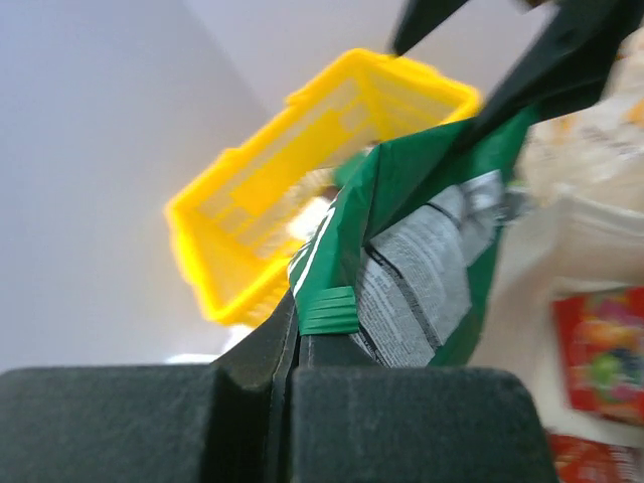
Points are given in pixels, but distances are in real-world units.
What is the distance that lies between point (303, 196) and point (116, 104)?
0.360 metres

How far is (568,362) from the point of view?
19.09 inches

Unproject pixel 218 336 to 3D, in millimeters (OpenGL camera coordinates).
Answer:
(-208, -178, -774)

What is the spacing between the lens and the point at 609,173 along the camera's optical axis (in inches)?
17.26

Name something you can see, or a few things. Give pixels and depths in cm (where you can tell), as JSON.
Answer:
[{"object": "yellow basket", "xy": [262, 230], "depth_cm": 79.8}, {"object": "green snack bag", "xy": [423, 243]}]

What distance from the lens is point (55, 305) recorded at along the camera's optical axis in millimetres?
536

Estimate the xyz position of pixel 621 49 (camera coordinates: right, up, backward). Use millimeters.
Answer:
(146, 97, -192)

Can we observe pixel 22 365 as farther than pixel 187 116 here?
No

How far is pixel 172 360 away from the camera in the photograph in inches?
27.03

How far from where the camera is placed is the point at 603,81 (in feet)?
0.688

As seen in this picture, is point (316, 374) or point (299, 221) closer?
point (316, 374)

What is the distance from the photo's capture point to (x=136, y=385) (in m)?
0.033

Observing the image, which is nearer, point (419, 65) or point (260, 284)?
point (260, 284)

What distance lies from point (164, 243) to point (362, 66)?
0.469 metres

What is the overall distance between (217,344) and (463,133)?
666 millimetres

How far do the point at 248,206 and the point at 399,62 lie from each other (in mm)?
370

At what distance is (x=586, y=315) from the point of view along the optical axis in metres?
0.474

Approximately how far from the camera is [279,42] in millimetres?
763
